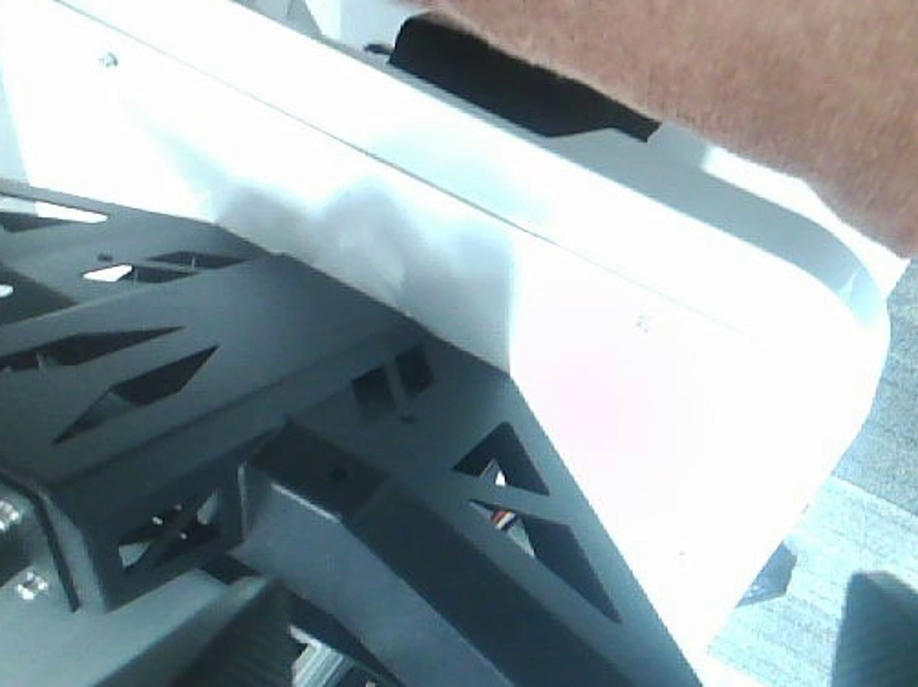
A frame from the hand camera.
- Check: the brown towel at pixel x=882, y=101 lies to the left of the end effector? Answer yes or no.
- no
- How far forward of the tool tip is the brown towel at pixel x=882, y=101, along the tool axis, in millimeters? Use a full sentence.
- Counting only the direction the gripper points, the brown towel at pixel x=882, y=101 is ahead of the jaw tips by 26 millimeters.
